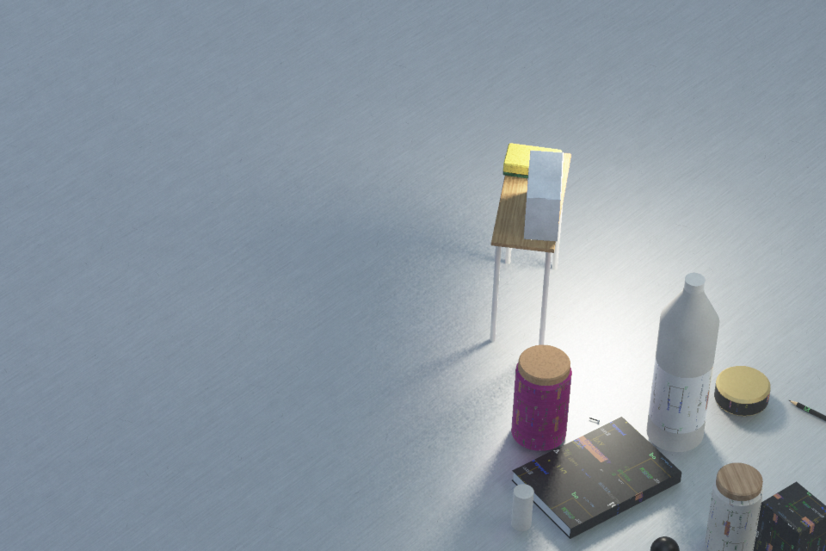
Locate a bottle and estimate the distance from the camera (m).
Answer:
(683, 368), 3.712 m

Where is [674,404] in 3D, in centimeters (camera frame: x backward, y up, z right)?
(-376.2, -19.3, 39.2)

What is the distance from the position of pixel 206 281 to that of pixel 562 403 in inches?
26.72

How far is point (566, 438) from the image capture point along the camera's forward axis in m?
3.841

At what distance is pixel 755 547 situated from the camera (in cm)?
351.6

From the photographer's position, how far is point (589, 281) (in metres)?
4.120

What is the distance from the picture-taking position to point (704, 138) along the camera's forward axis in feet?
14.495

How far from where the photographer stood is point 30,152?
14.231ft

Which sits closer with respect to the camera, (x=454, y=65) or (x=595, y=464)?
(x=595, y=464)

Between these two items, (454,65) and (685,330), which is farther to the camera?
(454,65)

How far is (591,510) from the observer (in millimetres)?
3698

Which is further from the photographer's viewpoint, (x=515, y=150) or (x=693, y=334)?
(x=515, y=150)

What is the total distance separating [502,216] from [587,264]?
31.0 centimetres

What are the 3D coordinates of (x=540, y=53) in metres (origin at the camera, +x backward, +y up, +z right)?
(-4.596, 0.406, 0.234)

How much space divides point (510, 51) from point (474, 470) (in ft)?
3.548

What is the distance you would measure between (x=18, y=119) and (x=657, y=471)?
4.478 ft

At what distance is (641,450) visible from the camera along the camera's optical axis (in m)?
3.796

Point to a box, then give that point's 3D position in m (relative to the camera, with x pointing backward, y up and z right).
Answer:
(544, 195), at (-3.799, 0.120, 0.199)

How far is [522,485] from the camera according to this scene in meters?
3.668
